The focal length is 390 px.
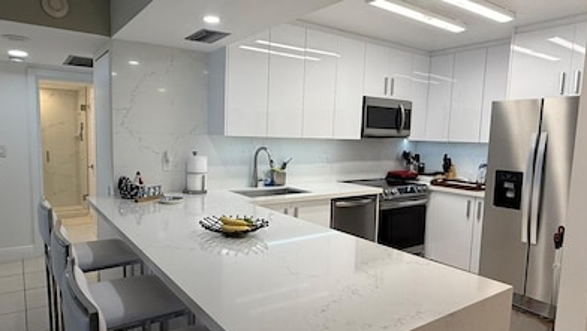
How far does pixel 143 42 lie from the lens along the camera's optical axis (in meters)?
3.00

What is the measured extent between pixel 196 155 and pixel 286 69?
1088 mm

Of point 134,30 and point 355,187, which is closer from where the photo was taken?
point 134,30

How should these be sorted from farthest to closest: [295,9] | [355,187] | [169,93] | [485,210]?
1. [355,187]
2. [169,93]
3. [485,210]
4. [295,9]

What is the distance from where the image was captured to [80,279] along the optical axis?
1158mm

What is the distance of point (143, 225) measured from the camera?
2.08m

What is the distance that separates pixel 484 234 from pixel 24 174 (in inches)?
171

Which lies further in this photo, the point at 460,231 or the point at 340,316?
the point at 460,231

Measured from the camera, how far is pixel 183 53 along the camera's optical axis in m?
3.22

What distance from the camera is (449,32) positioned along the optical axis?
12.2 feet

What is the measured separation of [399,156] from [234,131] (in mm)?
2558

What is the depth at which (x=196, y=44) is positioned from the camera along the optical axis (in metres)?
3.04

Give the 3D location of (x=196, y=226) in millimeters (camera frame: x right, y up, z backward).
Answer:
(-527, -334, -2104)

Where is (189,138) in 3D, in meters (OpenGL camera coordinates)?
(-0.90, 0.23, -3.34)

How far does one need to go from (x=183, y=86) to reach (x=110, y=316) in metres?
2.12

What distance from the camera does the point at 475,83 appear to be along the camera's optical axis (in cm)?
413

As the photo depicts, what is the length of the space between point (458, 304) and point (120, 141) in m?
2.62

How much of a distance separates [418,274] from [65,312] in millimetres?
1218

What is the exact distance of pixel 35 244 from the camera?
4145 millimetres

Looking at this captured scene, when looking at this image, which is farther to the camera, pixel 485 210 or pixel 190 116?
pixel 190 116

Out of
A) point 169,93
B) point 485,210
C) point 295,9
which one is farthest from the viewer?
point 169,93

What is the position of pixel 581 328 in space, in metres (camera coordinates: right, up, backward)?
(1.45, -0.83, -2.00)

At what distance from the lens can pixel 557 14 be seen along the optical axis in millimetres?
3125
